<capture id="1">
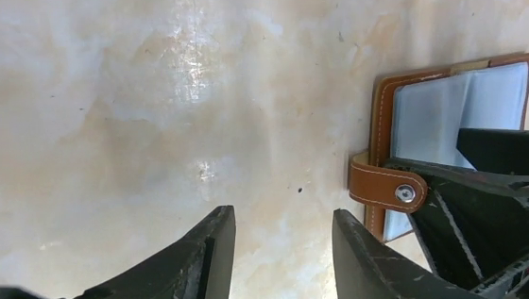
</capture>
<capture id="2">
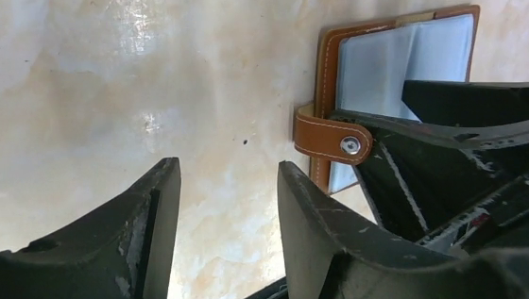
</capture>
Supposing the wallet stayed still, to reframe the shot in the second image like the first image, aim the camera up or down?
Up.
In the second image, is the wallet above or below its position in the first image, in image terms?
Above.
